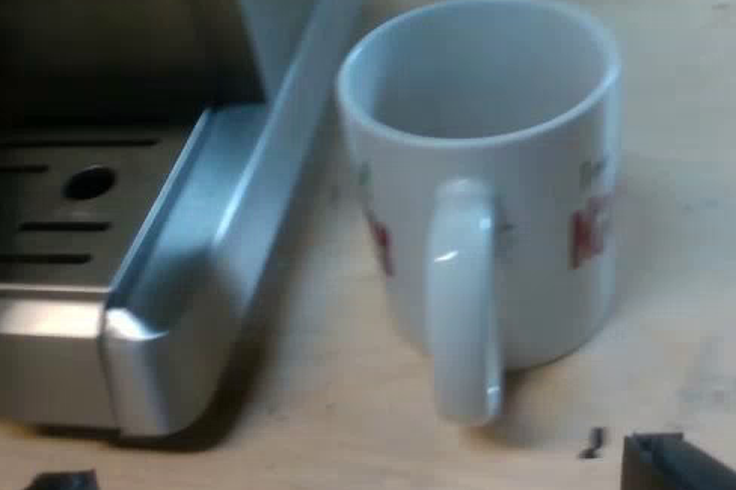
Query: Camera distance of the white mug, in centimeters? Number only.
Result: 31.6
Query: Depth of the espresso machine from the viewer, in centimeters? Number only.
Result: 36.4
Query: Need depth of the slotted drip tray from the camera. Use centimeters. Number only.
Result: 32.2
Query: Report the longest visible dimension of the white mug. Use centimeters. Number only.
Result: 12.1
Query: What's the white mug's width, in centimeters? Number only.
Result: 7.6
